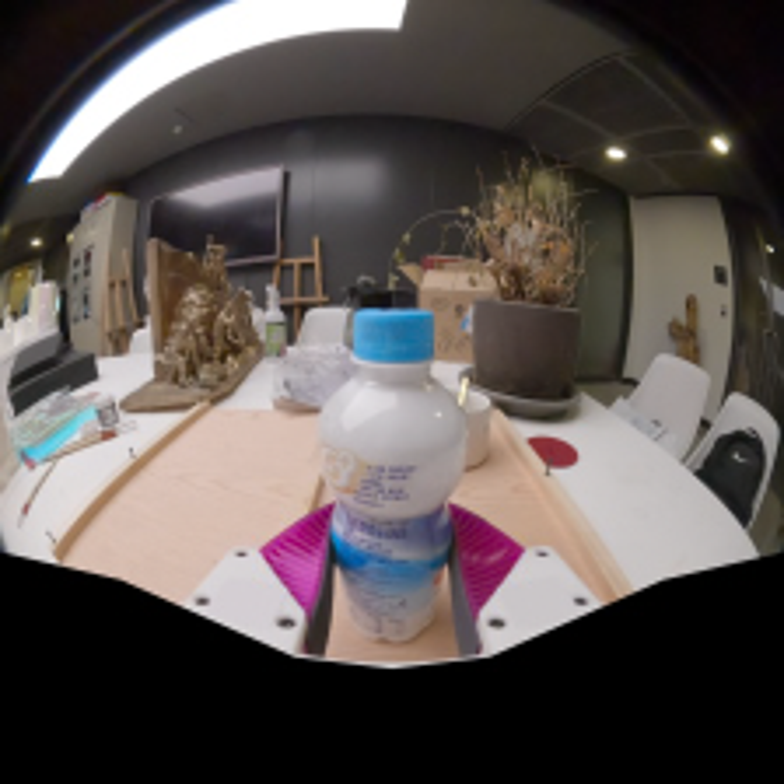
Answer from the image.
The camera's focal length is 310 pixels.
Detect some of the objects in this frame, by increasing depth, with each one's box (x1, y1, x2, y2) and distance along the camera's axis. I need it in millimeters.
wooden tray: [56, 406, 630, 662], 319 mm
white cup: [466, 392, 494, 469], 401 mm
red round coaster: [528, 438, 578, 469], 403 mm
dark plant pot: [472, 301, 581, 399], 505 mm
clear spray bottle: [266, 284, 287, 357], 832 mm
cardboard box: [420, 270, 497, 364], 847 mm
white chair: [130, 318, 150, 354], 1445 mm
white chair: [298, 308, 350, 346], 1872 mm
black television: [147, 168, 284, 266], 2053 mm

